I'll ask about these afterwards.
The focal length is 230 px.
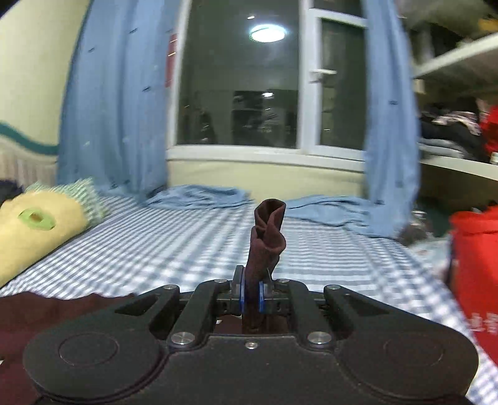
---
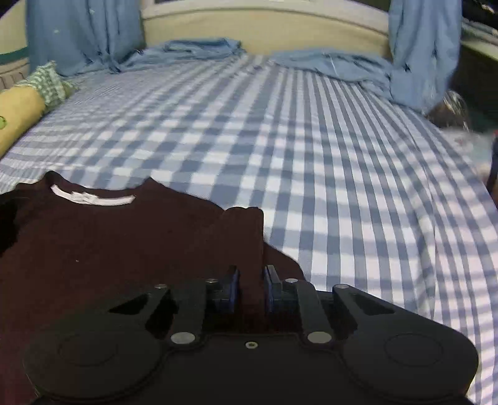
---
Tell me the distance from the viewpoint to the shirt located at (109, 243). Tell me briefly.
I'd say 0.22 m.
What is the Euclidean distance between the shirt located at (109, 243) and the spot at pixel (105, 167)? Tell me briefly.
Close to 0.16 m.
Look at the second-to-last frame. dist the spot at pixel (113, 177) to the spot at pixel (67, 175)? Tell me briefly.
It comes to 0.44 m.
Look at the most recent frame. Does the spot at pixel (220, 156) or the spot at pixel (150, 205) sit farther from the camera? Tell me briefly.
That would be the spot at pixel (220, 156).
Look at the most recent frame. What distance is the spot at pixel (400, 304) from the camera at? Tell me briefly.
Maybe 0.18 m.
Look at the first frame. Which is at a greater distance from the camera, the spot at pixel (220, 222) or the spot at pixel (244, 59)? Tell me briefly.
The spot at pixel (244, 59) is further.
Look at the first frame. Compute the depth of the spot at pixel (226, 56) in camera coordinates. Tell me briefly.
1.23 m, roughly.
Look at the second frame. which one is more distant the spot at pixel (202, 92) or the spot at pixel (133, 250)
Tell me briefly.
Farther: the spot at pixel (202, 92)
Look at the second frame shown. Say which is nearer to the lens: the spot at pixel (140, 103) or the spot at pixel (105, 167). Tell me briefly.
The spot at pixel (105, 167) is in front.
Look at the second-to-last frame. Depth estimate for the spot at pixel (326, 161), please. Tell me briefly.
Looks like 1.21 m.
